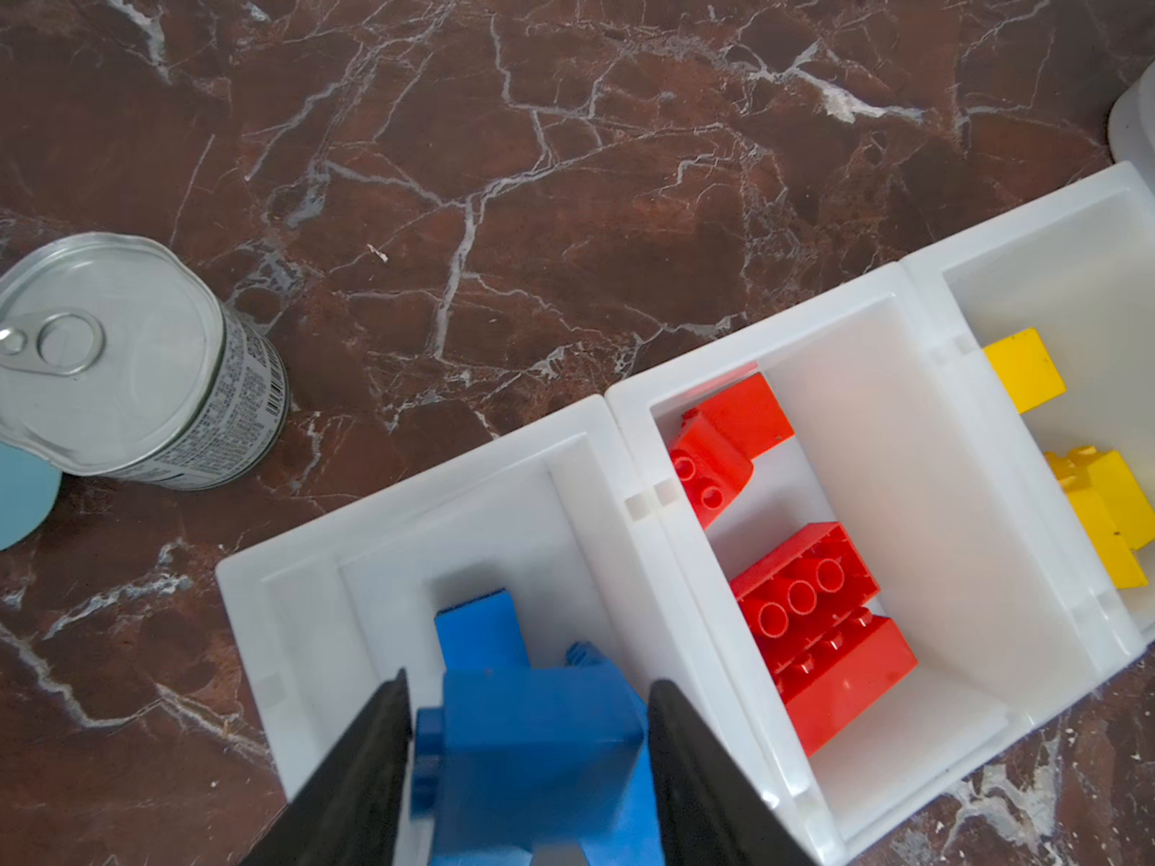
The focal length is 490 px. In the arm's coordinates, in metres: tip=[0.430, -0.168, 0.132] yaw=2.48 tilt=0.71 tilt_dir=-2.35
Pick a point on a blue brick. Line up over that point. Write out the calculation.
Blue brick: pixel (543, 741)
Where the gripper would land: (524, 711)
Error right in the picture ≈ 0.003 m
Error up in the picture ≈ -0.002 m
Picture right, in the arm's axes = (cos(yaw), sin(yaw)) = (cos(2.48), sin(2.48)) = (-0.789, 0.614)
Picture up, in the arm's axes = (-sin(yaw), cos(yaw)) = (-0.614, -0.789)
Move = error right * picture right + error up * picture up = 0.003 * (-0.789, 0.614) + (-0.002) * (-0.614, -0.789) = (-0.001, 0.003) m
Target = tip + move = (0.430, -0.168) + (-0.001, 0.003) = (0.429, -0.165) m
Length of the move = sqrt((-0.001)^2 + 0.003^2) = 0.003 m
Lined up already (within 0.02 m)? 0.003 < 0.02, so yes
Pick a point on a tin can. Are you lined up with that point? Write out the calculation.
Tin can: pixel (124, 359)
Where the gripper would land: (524, 711)
Error right in the picture ≈ -0.125 m
Error up in the picture ≈ 0.088 m
Picture right, in the arm's axes = (cos(yaw), sin(yaw)) = (cos(2.48), sin(2.48)) = (-0.789, 0.614)
Picture up, in the arm's axes = (-sin(yaw), cos(yaw)) = (-0.614, -0.789)
Move = error right * picture right + error up * picture up = -0.125 * (-0.789, 0.614) + 0.088 * (-0.614, -0.789) = (0.045, -0.146) m
Target = tip + move = (0.430, -0.168) + (0.045, -0.146) = (0.475, -0.314) m
Length of the move = sqrt(0.045^2 + (-0.146)^2) = 0.153 m
Lined up (within 0.02 m)? 0.153 >= 0.02, so no
